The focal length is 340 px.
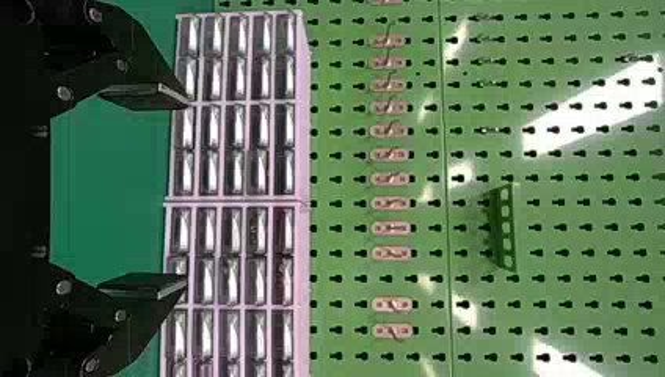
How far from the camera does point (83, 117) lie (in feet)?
1.273

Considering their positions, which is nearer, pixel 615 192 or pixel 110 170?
pixel 110 170

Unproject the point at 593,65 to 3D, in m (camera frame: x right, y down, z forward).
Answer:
(0.542, -0.264, 0.700)

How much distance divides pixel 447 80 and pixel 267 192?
17.65 inches

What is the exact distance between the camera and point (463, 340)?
0.653 metres

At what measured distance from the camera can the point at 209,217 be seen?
0.544m

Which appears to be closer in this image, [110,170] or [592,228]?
[110,170]

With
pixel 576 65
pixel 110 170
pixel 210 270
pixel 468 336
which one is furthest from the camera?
pixel 576 65

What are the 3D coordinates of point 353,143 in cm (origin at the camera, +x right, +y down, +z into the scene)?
(4.1, -10.0, 70.4)

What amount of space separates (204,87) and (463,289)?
60.7 centimetres

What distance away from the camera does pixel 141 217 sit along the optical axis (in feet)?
1.614

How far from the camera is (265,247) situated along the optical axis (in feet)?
1.746

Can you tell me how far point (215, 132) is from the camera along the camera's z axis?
560mm

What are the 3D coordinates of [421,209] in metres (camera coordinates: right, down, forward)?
(0.175, 0.036, 0.684)

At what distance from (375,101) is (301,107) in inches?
7.22

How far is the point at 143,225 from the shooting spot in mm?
494

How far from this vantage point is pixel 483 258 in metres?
0.667

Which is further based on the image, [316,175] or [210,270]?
[316,175]

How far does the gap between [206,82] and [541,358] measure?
80.8 cm

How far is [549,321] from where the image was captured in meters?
0.650

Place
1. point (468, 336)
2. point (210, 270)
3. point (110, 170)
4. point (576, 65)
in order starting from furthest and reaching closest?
point (576, 65), point (468, 336), point (210, 270), point (110, 170)

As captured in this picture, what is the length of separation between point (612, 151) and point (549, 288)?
306 mm

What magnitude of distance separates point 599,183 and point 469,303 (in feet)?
1.177
